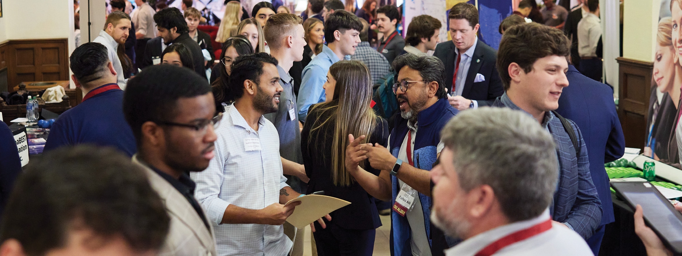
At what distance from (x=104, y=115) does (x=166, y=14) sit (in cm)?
355

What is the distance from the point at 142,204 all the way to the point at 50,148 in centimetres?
170

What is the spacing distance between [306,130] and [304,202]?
2.41 ft

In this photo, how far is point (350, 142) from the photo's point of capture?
7.60 feet

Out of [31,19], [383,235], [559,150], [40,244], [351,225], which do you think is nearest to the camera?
[40,244]

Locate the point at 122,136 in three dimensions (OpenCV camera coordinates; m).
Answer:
(-0.90, 0.03, 2.16)

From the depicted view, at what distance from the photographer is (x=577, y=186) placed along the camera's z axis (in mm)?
1872

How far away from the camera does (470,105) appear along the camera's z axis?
3.31m

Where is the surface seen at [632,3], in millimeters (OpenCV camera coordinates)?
(2520, -1075, 4535)

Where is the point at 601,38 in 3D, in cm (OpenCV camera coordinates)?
(352, -122, 710)

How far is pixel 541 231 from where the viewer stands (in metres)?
1.05

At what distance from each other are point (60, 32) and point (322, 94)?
7852 millimetres

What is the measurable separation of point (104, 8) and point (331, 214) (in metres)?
4.80

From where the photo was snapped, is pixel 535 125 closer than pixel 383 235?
Yes

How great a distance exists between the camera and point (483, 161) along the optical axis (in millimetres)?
1016

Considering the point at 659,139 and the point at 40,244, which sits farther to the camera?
the point at 659,139

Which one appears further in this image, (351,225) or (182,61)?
(182,61)

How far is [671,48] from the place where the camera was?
3.56 meters

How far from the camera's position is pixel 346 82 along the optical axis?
2.68 meters

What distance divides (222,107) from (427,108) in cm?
169

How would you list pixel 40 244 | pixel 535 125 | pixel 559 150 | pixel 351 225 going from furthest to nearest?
pixel 351 225, pixel 559 150, pixel 535 125, pixel 40 244

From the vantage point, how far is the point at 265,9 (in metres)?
5.97

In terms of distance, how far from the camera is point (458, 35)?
3.99 m
